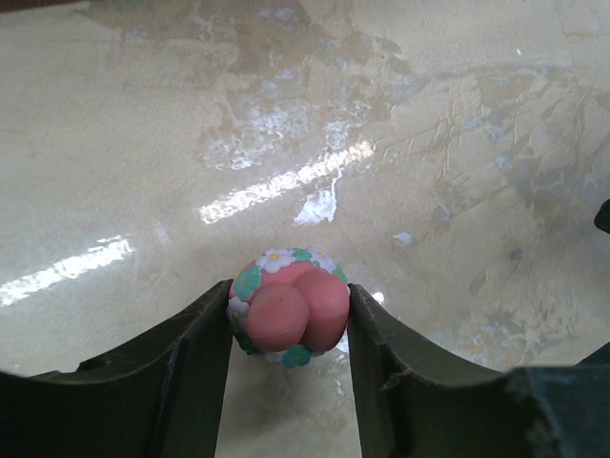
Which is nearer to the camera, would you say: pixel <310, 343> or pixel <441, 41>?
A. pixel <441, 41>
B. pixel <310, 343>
B. pixel <310, 343>
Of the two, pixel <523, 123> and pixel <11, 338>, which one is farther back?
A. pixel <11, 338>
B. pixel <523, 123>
B. pixel <523, 123>
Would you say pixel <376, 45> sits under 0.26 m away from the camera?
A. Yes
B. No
A. Yes
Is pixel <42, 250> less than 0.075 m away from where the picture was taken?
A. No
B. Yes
A. No
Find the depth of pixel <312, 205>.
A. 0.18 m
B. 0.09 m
A. 0.18 m
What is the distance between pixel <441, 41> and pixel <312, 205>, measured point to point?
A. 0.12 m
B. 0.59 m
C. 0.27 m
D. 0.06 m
A. 0.12 m
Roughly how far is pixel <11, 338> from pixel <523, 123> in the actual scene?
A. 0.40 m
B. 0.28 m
B. 0.28 m
